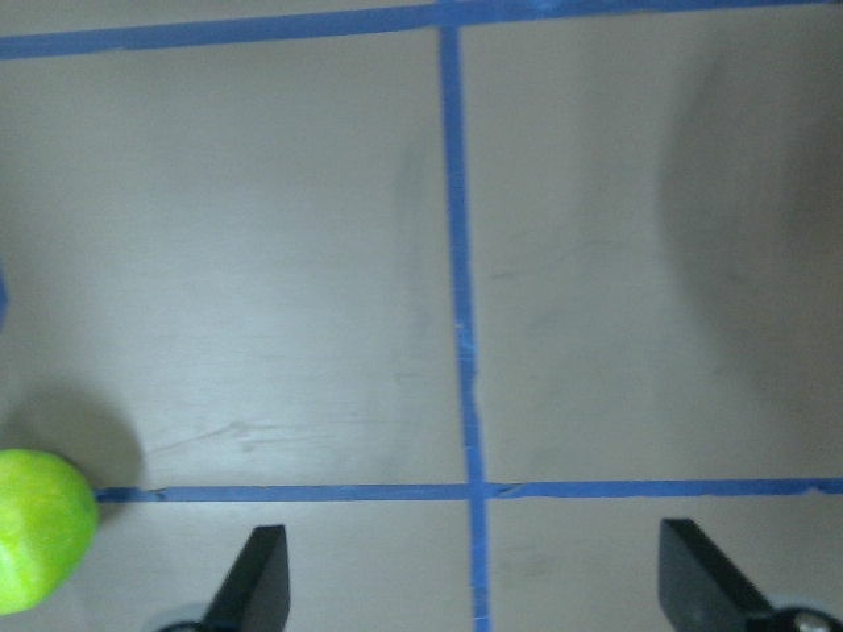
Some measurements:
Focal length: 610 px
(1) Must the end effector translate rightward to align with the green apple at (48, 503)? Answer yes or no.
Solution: No
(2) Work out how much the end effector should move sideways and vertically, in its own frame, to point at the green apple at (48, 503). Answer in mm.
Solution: 206 left; 56 down
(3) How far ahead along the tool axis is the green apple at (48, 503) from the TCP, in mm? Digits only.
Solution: 148
